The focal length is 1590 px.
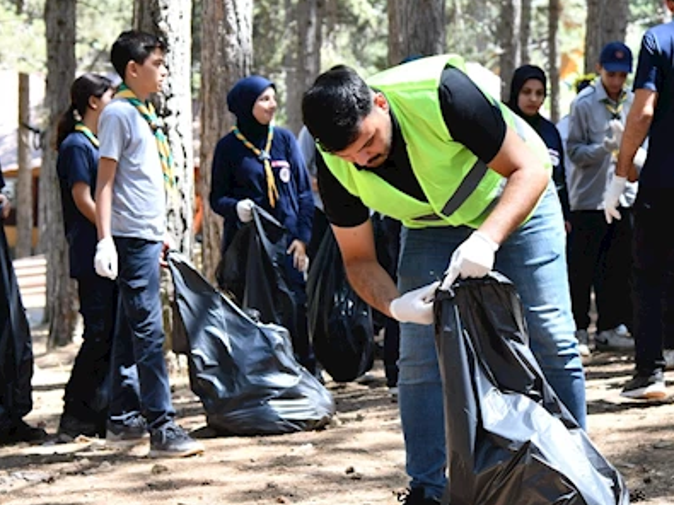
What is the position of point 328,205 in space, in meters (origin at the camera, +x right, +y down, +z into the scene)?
(-0.03, -0.16, 5.37)

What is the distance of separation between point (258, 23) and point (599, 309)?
29.1 meters

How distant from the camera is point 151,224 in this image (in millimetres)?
7567

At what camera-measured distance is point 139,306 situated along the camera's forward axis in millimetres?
7520

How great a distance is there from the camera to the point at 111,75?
27.0 feet

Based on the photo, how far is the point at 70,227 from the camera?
7.97 meters

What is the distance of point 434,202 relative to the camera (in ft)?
16.9

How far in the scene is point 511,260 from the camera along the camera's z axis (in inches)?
208

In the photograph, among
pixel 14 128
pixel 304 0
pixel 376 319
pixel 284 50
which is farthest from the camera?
pixel 284 50

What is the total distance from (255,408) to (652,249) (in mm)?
2151

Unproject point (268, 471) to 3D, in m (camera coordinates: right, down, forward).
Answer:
(-0.31, 0.99, 7.18)

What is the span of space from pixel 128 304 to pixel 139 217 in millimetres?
412

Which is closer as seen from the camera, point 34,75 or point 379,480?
point 379,480

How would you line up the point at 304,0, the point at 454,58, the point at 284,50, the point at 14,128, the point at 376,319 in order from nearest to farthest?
the point at 454,58 → the point at 376,319 → the point at 304,0 → the point at 14,128 → the point at 284,50

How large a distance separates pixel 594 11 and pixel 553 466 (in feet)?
55.1

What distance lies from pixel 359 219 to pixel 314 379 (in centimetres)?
321

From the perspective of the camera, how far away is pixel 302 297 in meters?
9.36

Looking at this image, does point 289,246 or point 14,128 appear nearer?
point 289,246

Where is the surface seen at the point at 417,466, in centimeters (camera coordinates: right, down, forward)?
(28, 74, 552)

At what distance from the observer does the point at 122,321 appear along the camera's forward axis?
7.85 metres

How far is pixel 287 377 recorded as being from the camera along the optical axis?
8212mm

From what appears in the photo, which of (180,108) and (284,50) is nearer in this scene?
(180,108)

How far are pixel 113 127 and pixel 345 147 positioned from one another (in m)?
2.88
